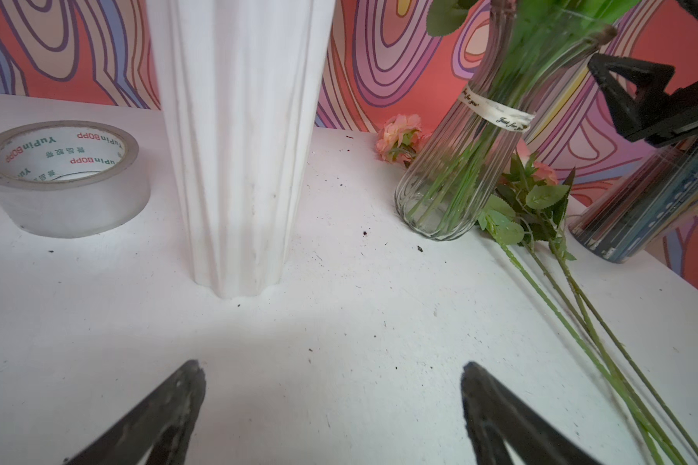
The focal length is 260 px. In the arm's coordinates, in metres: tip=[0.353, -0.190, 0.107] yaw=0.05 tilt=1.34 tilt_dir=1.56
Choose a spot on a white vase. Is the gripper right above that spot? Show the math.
White vase: pixel (243, 161)
Spot straight below the gripper: (284, 444)
Error right in the picture ≈ -0.051 m
Error up in the picture ≈ 0.080 m
Picture right, in the arm's axes = (cos(yaw), sin(yaw)) = (cos(0.05), sin(0.05)) = (0.999, 0.050)
Picture up, in the arm's axes = (-sin(yaw), cos(yaw)) = (-0.050, 0.999)
Move = error right · picture right + error up · picture up = -0.051 · (0.999, 0.050) + 0.080 · (-0.050, 0.999) = (-0.055, 0.077) m
New position = tip + move = (0.353, -0.190) + (-0.055, 0.077) = (0.298, -0.113) m
Distance to move = √((-0.055)² + 0.077²) = 0.095 m
Lined up (within 0.02 m)? 0.095 ≥ 0.02, so no
